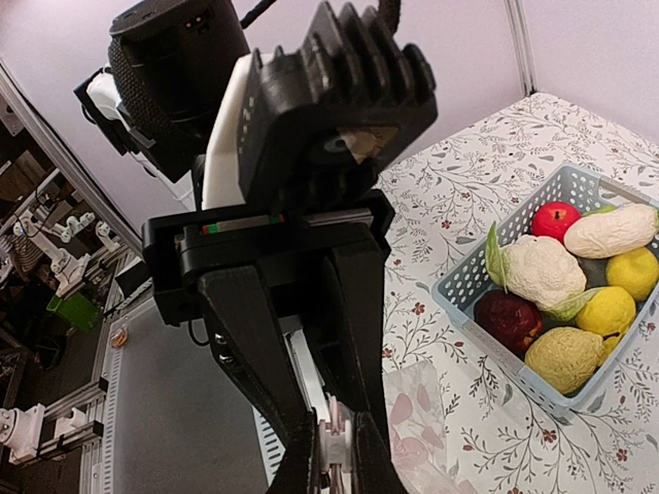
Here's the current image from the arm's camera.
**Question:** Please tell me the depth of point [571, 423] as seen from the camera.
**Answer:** Approx. 280 millimetres

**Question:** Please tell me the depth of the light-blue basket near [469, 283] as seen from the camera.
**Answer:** Approx. 417 millimetres

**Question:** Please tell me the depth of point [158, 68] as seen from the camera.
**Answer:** Approx. 121 millimetres

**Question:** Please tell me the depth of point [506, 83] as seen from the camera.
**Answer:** Approx. 756 millimetres

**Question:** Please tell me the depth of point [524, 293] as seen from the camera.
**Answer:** Approx. 333 millimetres

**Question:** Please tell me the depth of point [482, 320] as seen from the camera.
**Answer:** Approx. 361 millimetres

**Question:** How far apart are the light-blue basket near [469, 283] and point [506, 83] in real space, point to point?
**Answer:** Approx. 634 millimetres

